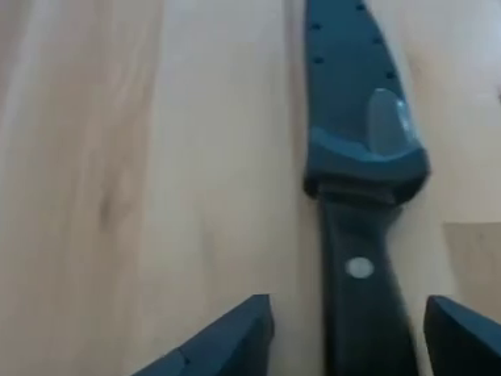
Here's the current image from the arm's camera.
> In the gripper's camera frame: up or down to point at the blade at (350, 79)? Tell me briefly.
Up from the camera's view.
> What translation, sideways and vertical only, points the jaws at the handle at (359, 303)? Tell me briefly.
Move the gripper 0.0 cm right and 0.9 cm up.
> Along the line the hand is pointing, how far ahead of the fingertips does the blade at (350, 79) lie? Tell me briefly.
Estimated 4.1 cm.
